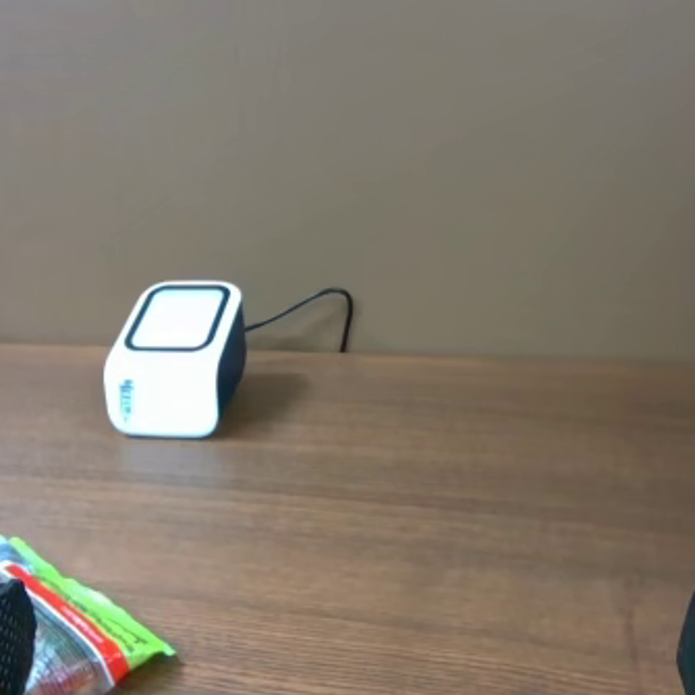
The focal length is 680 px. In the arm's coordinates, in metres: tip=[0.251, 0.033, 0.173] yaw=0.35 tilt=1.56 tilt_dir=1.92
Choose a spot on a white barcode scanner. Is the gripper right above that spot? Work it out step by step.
White barcode scanner: at (177, 359)
Where the gripper would land: below the image
Offset right in the image ≈ -0.137 m
Offset up in the image ≈ 0.382 m
Image right, in the arm's axes = (cos(yaw), sin(yaw)) = (cos(0.35), sin(0.35)) = (0.939, 0.343)
Image up, in the arm's axes = (-sin(yaw), cos(yaw)) = (-0.343, 0.939)
Move = offset right × image right + offset up × image up = -0.137 × (0.939, 0.343) + 0.382 × (-0.343, 0.939) = (-0.260, 0.312) m
New position = tip + move = (0.251, 0.033) + (-0.260, 0.312) = (-0.009, 0.345) m
Length of the move = √((-0.260)² + 0.312²) = 0.406 m
Lined up (within 0.02 m)? 0.406 ≥ 0.02, so no
